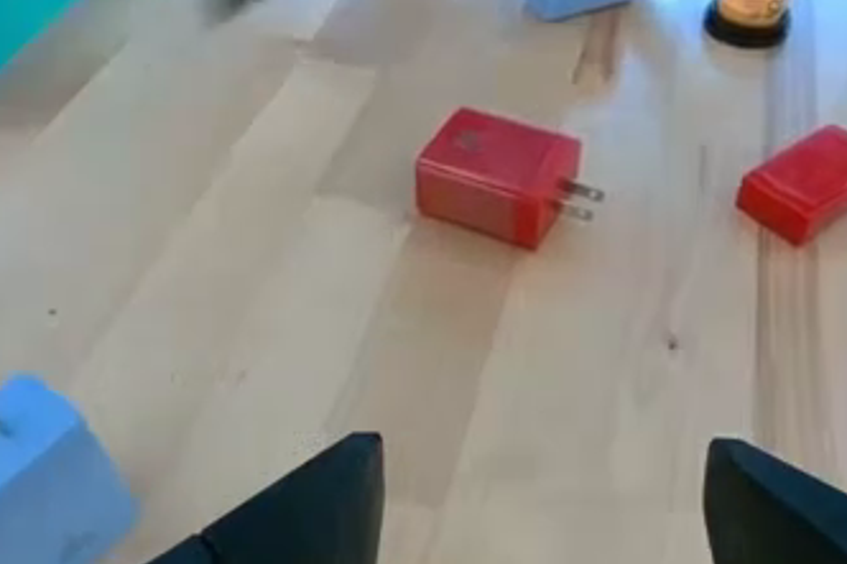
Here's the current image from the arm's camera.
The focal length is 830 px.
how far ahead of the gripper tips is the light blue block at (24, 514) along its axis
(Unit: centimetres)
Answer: Around 8.8 centimetres to go.
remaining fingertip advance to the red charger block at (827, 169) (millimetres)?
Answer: That'd be 253 millimetres.
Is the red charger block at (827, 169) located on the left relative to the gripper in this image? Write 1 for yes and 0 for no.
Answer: 0
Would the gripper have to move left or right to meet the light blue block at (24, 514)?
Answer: I'm going with left.
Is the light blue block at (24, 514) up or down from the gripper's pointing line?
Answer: Move down.
